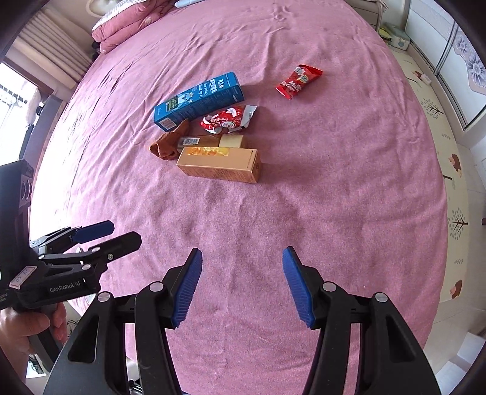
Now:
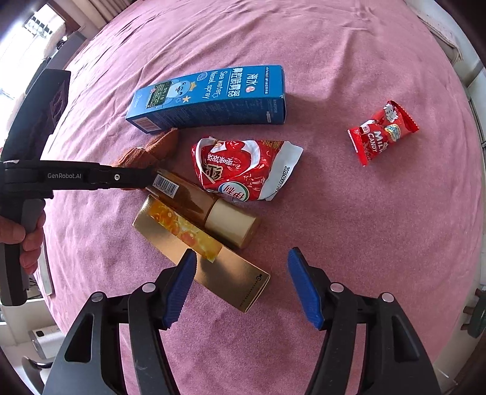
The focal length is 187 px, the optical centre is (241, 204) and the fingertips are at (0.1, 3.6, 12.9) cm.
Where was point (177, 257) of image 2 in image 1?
[208, 163]
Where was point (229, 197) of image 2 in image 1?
[226, 129]
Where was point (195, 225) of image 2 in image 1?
[214, 147]
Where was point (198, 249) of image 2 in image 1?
[218, 154]
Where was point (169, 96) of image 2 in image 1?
[180, 102]
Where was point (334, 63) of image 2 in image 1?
[263, 60]
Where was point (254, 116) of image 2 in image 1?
[227, 100]
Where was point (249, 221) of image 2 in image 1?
[239, 137]
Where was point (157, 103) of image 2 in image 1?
[173, 108]
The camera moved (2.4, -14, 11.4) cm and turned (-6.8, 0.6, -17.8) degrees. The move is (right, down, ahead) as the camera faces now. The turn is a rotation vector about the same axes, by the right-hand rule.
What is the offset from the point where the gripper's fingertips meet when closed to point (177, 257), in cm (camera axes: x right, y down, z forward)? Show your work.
In image 1: (208, 163)
Lens distortion: small
Corrected for the turn = (208, 163) rotated by (6.8, -0.6, 17.8) degrees = (223, 130)
Parallax in y = 130 − 257 = -127 px
Pixels from centre = 130 − 204 = -74 px
Depth = (focal length × move down − pixels from centre × move ahead) ÷ parallax = (187 × (-14) − (-74) × 11.4) ÷ (-127) = (-2618 − (-843.6)) ÷ (-127) = -1774.4 ÷ (-127) = 14.0 cm
Right of the camera ≈ -5.2 cm
Down from the camera ≈ 4.3 cm
From the fingertips = (right, down, depth) − fingertips = (-5.2, 4.3, 14.0) − (0.1, 3.6, 12.9) = (-5.3, 0.7, 1.1) cm
Between the fingers? no
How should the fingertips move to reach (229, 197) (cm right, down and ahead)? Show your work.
In image 1: (226, 129)
Lens distortion: small
Corrected for the turn = (226, 129) rotated by (6.8, -0.6, 17.8) degrees = (252, 101)
Parallax in y = 101 − 197 = -96 px
Pixels from centre = 101 − 204 = -103 px
Depth = (focal length × move down − pixels from centre × move ahead) ÷ parallax = (187 × (-14) − (-103) × 11.4) ÷ (-96) = (-2618 − (-1174.2)) ÷ (-96) = -1443.8 ÷ (-96) = 15.0 cm
Right of the camera = (x − centre x) × depth ÷ focal length = (229 − 241) × 15.0 ÷ 187 = -1.0 cm
Down from the camera = (y − centre y) × depth ÷ focal length = (197 − 204) × 15.0 ÷ 187 = -0.6 cm
From the fingertips = (right, down, depth) − fingertips = (-1.0, -0.6, 15.0) − (0.1, 3.6, 12.9) = (-1.1, -4.2, 2.1) cm
Between the fingers? no
